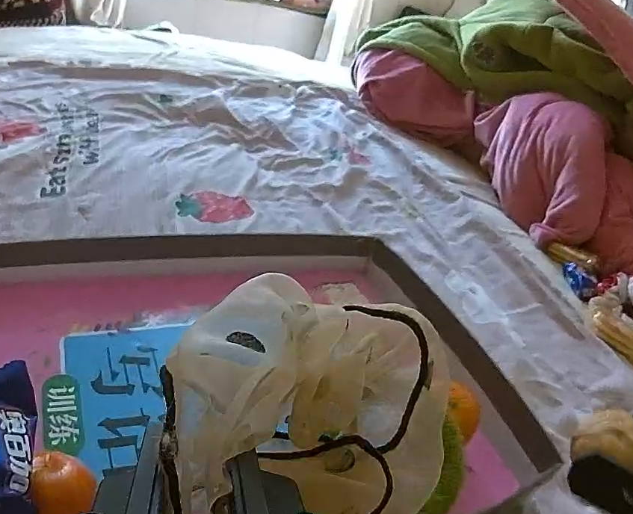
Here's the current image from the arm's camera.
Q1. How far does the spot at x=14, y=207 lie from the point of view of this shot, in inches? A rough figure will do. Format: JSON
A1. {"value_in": 13}

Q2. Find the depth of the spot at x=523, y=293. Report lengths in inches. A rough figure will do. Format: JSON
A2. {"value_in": 18}

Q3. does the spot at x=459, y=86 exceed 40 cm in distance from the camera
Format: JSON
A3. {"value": true}

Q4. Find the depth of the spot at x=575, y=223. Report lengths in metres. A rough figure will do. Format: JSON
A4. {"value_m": 0.61}

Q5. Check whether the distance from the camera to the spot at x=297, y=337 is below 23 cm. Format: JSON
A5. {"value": true}

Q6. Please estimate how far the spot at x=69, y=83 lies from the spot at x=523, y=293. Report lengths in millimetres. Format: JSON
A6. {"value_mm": 683}

